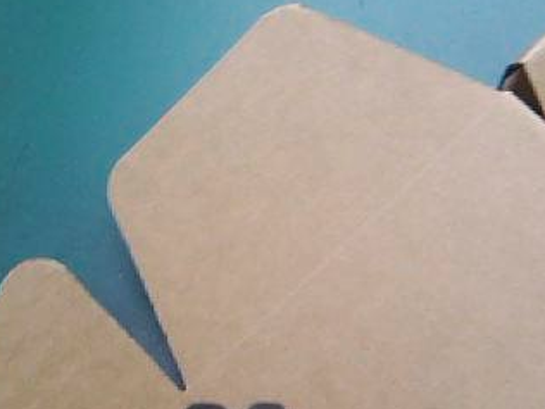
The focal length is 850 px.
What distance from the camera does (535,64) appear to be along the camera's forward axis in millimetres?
354

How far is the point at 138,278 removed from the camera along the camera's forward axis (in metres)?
0.412

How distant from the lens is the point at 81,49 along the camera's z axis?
18.31 inches

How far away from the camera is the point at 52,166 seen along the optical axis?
17.22 inches

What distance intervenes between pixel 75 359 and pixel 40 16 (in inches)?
7.76

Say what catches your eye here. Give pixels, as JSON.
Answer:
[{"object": "box", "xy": [421, 299]}]

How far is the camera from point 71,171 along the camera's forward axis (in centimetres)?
43.6

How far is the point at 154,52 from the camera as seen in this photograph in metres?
0.465

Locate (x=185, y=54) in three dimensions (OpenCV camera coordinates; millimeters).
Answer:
(-47, -81, 465)

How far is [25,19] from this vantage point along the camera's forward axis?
1.546 ft

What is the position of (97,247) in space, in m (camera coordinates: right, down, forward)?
(-0.087, 0.021, 0.420)

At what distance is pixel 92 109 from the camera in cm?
45.1

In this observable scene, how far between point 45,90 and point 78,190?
62 millimetres
